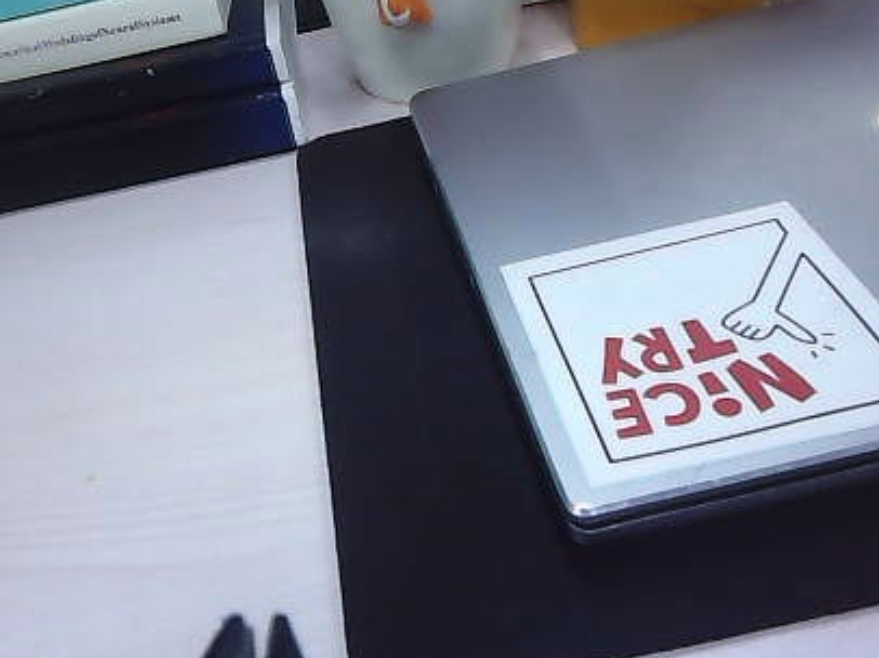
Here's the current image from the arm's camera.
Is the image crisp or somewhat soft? The image is somewhat soft and grainy, without much fine detail.
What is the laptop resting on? The laptop is resting on a black mat on the table.
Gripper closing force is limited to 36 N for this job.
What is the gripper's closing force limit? 36 N
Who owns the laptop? I can't tell who owns it from the photo.
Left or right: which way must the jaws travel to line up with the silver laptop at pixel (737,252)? right
